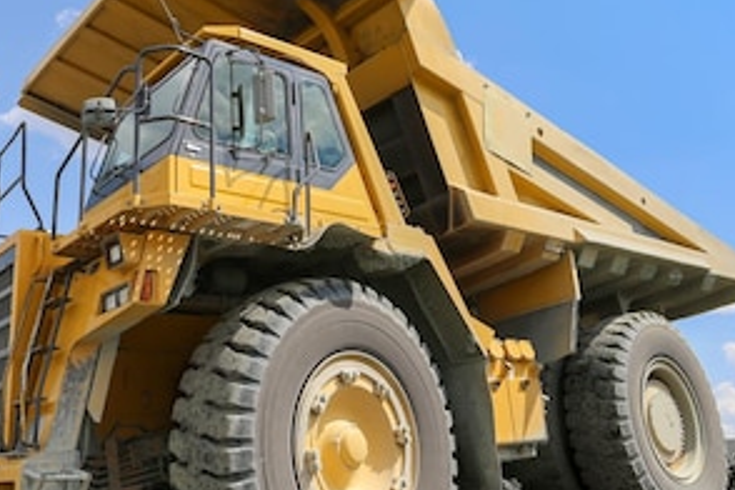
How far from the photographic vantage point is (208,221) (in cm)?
460

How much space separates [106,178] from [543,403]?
355 centimetres

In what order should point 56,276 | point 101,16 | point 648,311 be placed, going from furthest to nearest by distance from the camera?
1. point 648,311
2. point 101,16
3. point 56,276

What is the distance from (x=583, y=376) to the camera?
7.62m

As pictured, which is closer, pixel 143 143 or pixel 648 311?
pixel 143 143

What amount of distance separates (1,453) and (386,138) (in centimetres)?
340

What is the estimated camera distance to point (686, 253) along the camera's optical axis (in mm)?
8988

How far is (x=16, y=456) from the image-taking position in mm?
4674

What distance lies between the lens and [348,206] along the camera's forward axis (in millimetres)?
5483

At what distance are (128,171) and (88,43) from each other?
260cm

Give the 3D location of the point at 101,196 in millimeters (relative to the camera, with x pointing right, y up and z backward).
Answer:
(-1529, 282, -5533)

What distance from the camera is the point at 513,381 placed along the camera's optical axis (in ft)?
21.3

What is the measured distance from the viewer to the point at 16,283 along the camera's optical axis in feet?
16.7

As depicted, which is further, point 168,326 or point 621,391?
point 621,391

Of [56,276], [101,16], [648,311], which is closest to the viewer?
[56,276]

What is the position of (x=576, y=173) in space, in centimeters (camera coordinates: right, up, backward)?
(172, 59, -806)

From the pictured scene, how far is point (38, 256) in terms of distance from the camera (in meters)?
5.22

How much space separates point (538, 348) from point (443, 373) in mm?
1300

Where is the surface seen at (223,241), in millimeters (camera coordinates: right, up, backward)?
(-710, 21, -4778)

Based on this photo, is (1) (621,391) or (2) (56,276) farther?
(1) (621,391)

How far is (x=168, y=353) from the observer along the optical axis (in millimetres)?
5609

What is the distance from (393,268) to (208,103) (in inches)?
56.8

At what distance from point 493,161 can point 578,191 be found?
130cm
